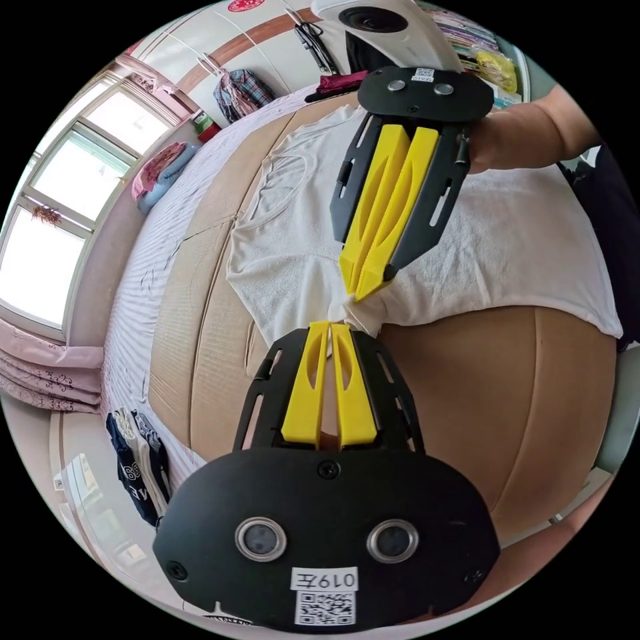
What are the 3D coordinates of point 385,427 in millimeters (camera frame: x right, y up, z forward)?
(23, -39, 63)

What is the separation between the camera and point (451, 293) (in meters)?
0.198

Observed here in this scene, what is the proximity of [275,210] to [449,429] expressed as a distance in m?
0.477

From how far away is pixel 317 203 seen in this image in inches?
12.09

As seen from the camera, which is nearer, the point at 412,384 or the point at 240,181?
the point at 412,384

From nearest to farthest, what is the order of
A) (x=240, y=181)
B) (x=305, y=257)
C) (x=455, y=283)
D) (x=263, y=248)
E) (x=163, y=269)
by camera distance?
(x=455, y=283) → (x=305, y=257) → (x=263, y=248) → (x=240, y=181) → (x=163, y=269)

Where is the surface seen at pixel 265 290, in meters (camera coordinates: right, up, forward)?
(-0.098, 0.058, 0.307)

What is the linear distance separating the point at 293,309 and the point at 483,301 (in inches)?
10.22

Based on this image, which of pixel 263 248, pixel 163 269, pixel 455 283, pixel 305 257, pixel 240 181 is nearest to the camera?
pixel 455 283

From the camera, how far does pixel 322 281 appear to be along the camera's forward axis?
0.868 ft

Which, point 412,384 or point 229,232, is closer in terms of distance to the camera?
point 412,384

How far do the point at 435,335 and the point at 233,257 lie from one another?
0.390 m

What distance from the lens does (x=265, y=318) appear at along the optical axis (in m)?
0.297

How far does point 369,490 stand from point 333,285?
237 mm

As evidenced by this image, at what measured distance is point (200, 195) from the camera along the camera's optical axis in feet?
2.167

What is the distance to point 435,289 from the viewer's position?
8.12 inches

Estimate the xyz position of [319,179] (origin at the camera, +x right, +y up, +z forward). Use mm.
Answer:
(-8, 304, 324)

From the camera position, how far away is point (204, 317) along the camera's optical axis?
0.373 meters

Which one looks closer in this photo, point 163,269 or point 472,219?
point 472,219

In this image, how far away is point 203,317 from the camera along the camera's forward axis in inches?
14.81

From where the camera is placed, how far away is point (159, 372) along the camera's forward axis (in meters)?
0.431

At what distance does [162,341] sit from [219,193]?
54.0cm

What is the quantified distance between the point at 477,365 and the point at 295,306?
256 mm
